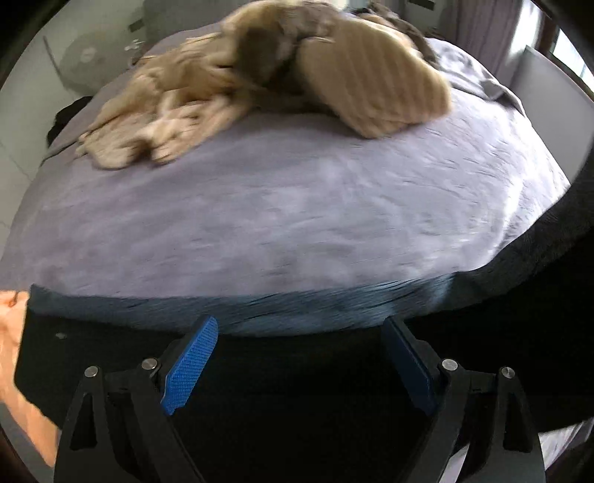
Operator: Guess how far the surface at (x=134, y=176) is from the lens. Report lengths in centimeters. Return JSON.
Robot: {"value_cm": 24.9}
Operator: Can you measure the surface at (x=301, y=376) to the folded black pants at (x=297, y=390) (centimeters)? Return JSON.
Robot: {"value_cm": 1.1}
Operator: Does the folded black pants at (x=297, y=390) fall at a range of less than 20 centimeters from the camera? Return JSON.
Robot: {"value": true}
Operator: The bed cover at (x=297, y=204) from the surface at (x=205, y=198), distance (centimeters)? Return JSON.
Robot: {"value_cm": 9.8}
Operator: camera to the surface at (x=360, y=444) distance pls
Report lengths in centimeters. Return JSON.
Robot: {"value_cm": 12.5}
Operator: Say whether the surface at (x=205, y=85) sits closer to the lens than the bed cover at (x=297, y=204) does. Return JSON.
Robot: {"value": false}
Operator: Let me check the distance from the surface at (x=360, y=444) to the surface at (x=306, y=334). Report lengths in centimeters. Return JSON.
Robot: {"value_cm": 10.1}
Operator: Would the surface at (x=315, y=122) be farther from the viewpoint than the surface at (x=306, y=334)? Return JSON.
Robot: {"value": true}
